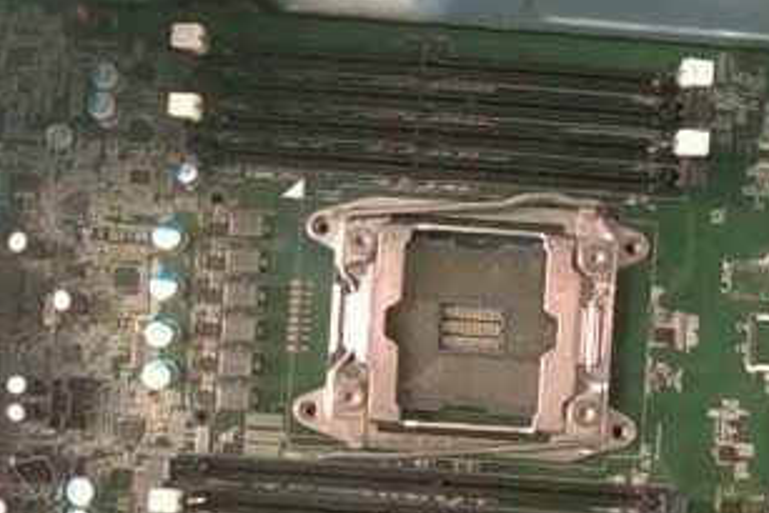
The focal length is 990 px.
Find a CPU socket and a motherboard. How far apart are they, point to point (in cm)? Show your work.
CPU socket: pixel (474, 309), depth ≈ 30.1 cm
Motherboard: pixel (414, 341), depth ≈ 30.1 cm
Offset across the image ≈ 2.1 cm
Depth offset = 30.1 - 30.1 = 0.0 cm
Distance = √(offset across the image² + depth offset²) = √(2.1² + 0.0²) = 2.1 cm
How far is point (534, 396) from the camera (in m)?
0.301
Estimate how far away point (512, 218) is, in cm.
30.1
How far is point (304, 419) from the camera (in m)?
0.303
